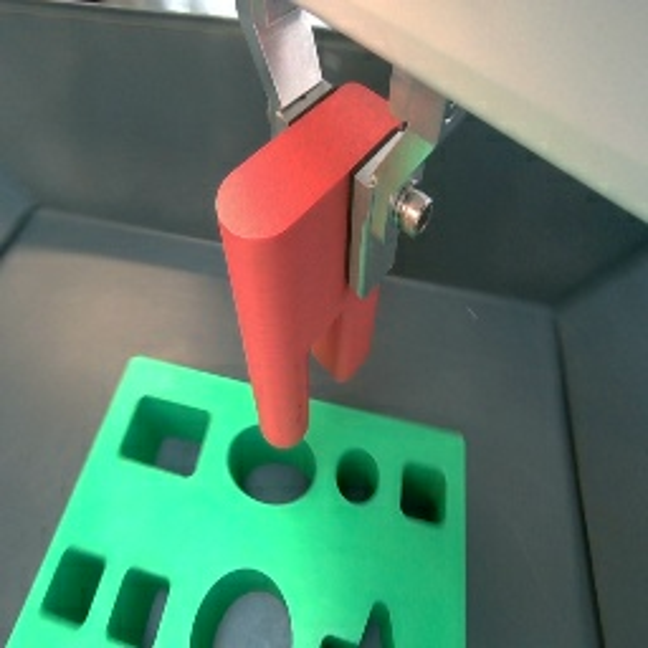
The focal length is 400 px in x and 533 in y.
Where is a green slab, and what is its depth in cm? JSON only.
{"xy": [378, 527], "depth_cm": 22.8}
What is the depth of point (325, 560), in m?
0.22
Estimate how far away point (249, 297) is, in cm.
11.3
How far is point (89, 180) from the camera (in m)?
0.39
